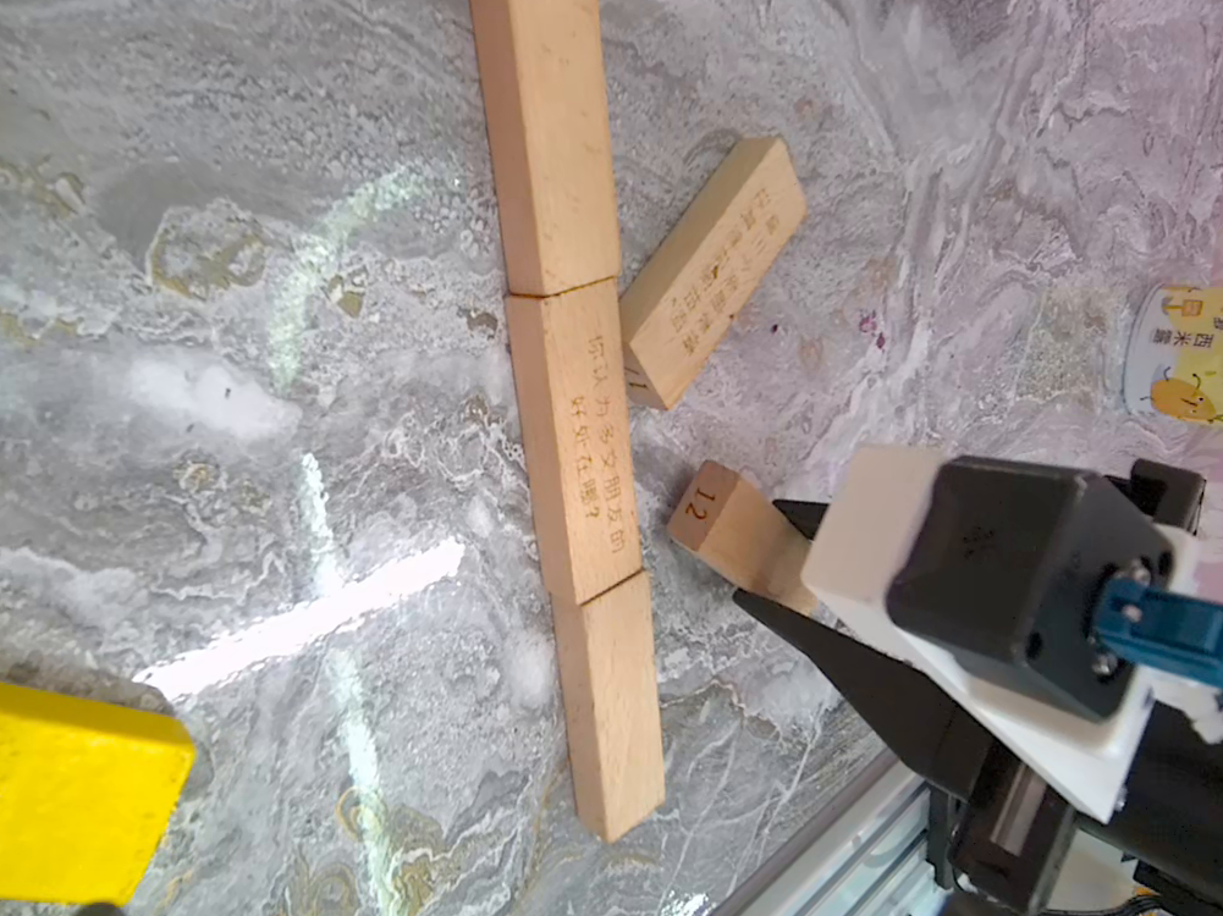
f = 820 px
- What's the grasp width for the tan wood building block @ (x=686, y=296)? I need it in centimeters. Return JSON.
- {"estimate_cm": 2.8}
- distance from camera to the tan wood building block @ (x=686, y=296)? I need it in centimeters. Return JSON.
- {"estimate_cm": 21.5}
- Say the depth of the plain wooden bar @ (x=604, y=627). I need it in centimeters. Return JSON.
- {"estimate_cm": 22.0}
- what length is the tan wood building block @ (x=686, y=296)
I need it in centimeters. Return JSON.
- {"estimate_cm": 7.8}
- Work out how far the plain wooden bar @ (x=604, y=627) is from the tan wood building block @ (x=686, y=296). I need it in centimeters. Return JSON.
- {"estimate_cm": 8.5}
